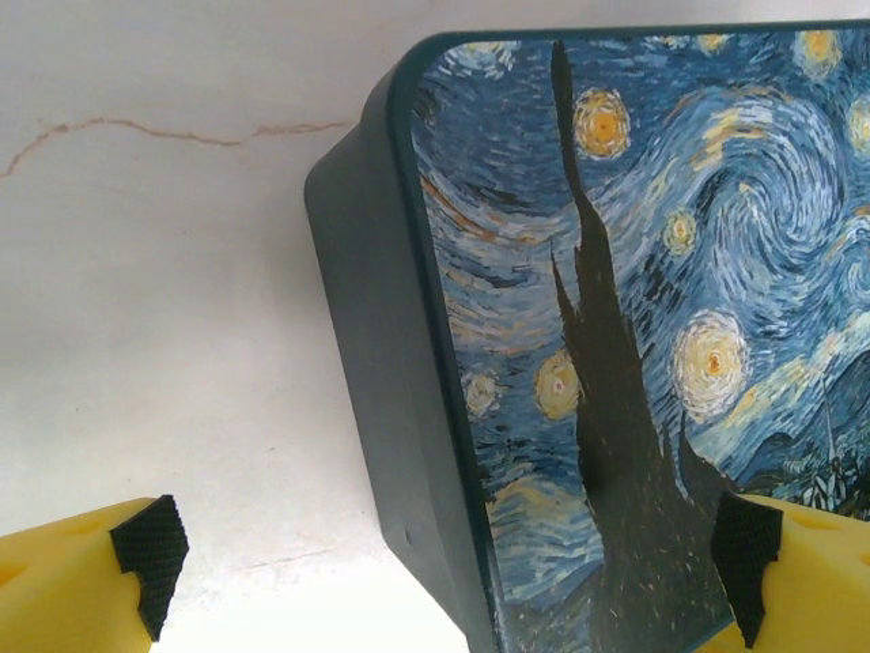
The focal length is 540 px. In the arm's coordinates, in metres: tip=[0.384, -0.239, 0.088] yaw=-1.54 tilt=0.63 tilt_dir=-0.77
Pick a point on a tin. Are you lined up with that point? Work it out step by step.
Tin: pixel (408, 342)
Spot straight below the gripper: (444, 524)
Offset right in the image ~ -0.005 m
Offset up in the image ~ 0.031 m
Image right, in the arm's axes = (cos(yaw), sin(yaw)) = (cos(-1.54), sin(-1.54)) = (0.031, -1.000)
Image up, in the arm's axes = (-sin(yaw), cos(yaw)) = (1.000, 0.031)
Move = offset right * image right + offset up * image up = -0.005 * (0.031, -1.000) + 0.031 * (1.000, 0.031) = (0.031, 0.006) m
Goal = tip + move = (0.384, -0.239) + (0.031, 0.006) = (0.415, -0.233) m
Length of the move = sqrt(0.031**2 + 0.006**2) = 0.032 m
Lined up (within 0.02 m)? 0.032 >= 0.02, so no
